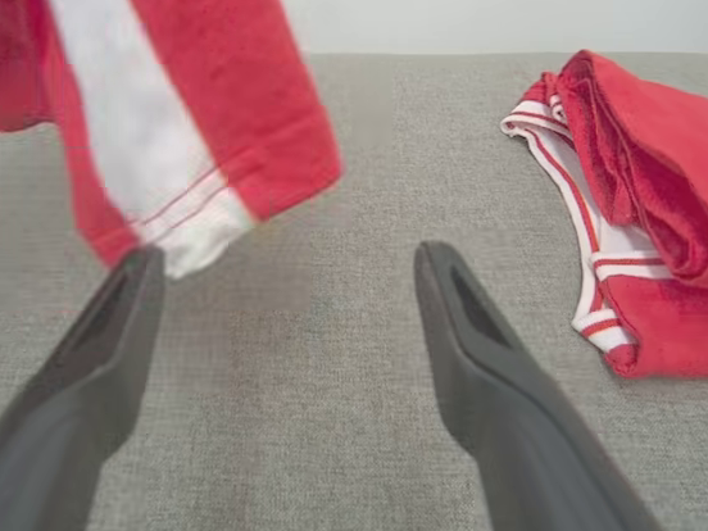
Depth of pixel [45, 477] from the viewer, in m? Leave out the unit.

0.067

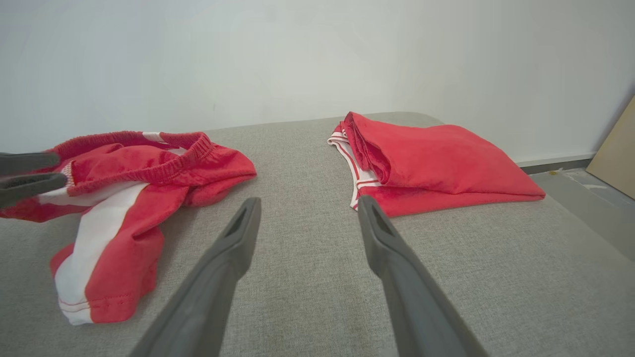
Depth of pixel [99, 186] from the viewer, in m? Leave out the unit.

0.203

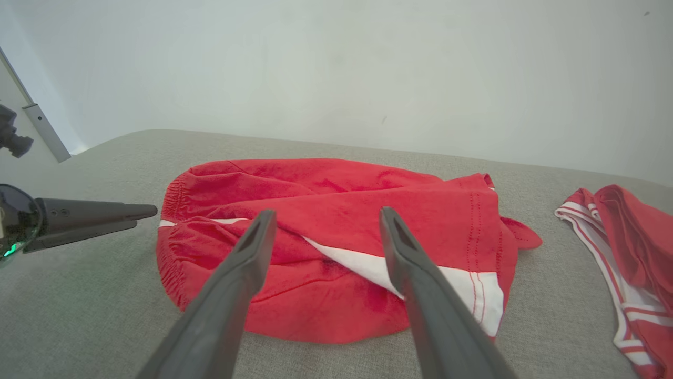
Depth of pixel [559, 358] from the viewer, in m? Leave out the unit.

0.162

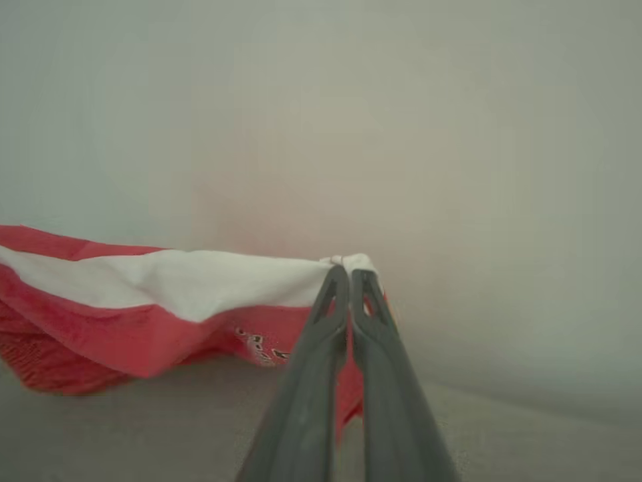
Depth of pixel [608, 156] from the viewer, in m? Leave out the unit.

0.202

